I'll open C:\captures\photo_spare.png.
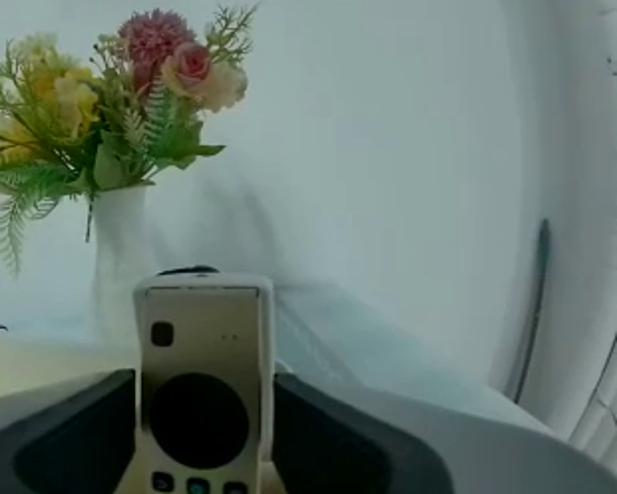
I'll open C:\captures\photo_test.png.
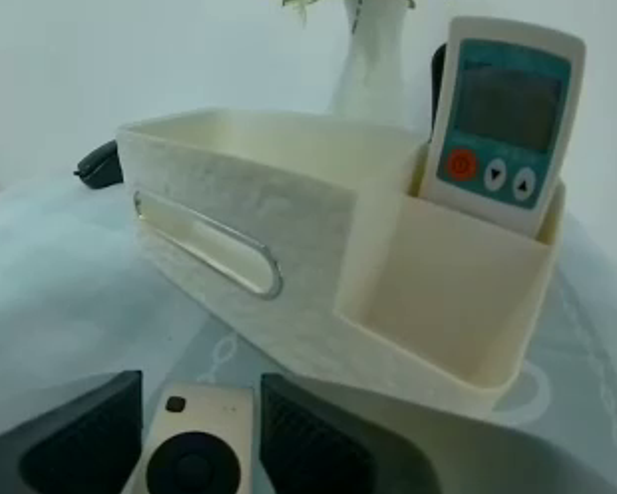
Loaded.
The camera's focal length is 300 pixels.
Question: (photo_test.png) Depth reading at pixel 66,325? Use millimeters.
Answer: 148

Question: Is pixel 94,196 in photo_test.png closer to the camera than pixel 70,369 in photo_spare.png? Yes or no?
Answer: no

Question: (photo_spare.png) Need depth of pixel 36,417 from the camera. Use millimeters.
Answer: 49

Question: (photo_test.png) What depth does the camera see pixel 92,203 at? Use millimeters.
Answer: 288

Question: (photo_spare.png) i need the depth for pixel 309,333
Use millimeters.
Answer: 393

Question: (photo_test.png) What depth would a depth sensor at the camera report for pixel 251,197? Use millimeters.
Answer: 117

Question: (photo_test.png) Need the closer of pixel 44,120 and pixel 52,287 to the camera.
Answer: pixel 52,287

